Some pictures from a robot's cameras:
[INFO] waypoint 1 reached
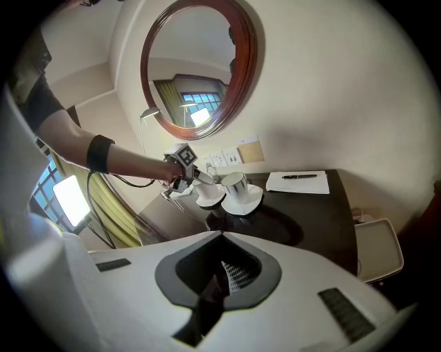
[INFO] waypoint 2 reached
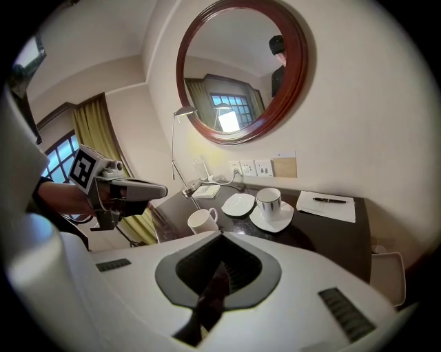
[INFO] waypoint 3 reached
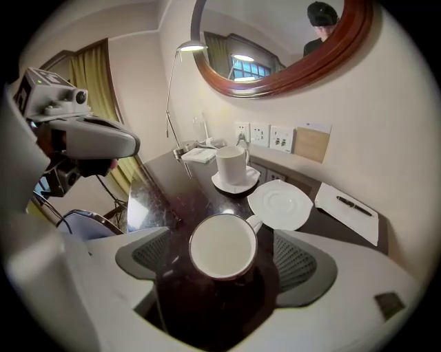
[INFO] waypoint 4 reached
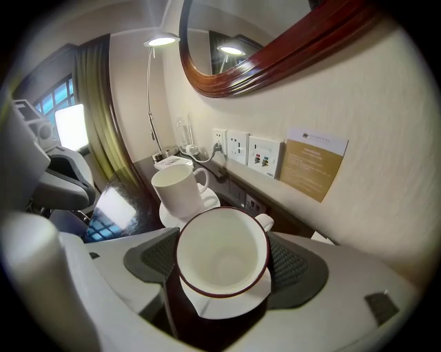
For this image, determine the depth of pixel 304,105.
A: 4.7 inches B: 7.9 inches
A: 4.7 inches
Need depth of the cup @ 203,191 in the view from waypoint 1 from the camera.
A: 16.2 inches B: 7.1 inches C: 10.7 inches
A: 16.2 inches
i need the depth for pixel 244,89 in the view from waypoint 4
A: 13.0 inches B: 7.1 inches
B: 7.1 inches
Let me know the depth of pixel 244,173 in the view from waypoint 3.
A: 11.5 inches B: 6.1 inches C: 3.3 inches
A: 11.5 inches
